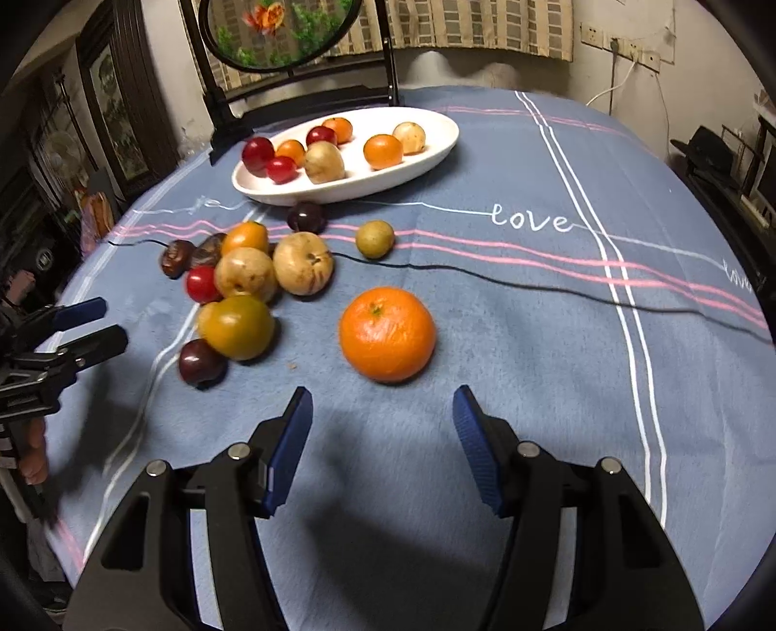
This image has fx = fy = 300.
In real life, the one that is shorter in length out of the big orange at x=386, y=327 and the pale speckled fruit at x=376, y=237 is the pale speckled fruit.
Measured along the camera's axes, the move that sends the big orange at x=386, y=327 to where the red tomato at x=281, y=169 is comes to 0.112 meters left, 0.163 meters up and 0.150 meters forward.
the white plate at x=370, y=121 is the destination; in depth from the camera, the pale speckled fruit at x=376, y=237 goes farther
In image terms, the vertical direction the white plate at x=370, y=121 must move to reach the pale speckled fruit at x=376, y=237 is down.
